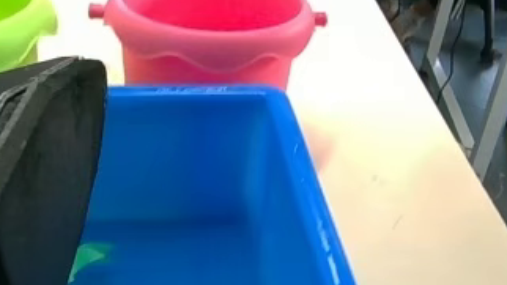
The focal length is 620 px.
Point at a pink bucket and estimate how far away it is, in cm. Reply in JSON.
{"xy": [200, 13], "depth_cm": 38.4}
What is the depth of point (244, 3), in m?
0.381
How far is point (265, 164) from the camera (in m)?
0.281
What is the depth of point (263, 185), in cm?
28.4
